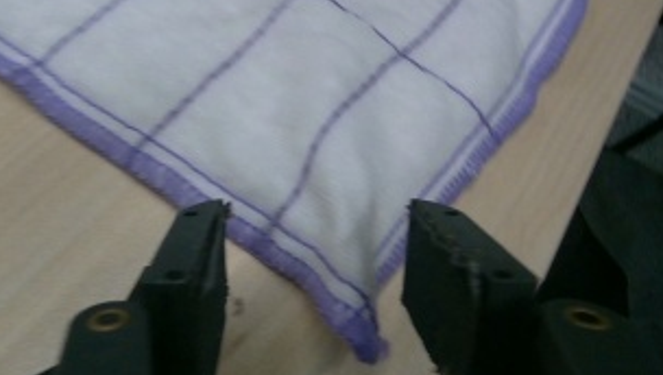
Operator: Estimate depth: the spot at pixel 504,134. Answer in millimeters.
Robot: Approx. 170 mm
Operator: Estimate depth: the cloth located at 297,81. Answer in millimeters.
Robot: Approx. 161 mm
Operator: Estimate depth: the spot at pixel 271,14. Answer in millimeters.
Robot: Approx. 174 mm
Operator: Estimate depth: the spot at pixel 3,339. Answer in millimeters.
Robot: Approx. 100 mm
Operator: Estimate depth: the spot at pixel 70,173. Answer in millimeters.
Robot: Approx. 124 mm
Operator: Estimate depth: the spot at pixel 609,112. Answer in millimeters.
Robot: Approx. 190 mm
